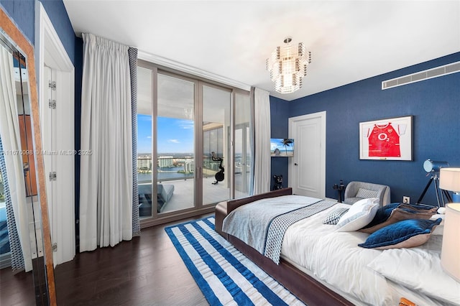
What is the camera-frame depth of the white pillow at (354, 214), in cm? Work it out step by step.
Opposite edges: (374, 198), (345, 231)
Real size across the view ≈ 39.3 cm
Apparent size = √((374 - 345)² + (231 - 198)²) = 44 px
Focal length ≈ 170 px
Distance from the camera = focal length × real size / apparent size = 170 × 39.3 / 44 = 151.8 cm
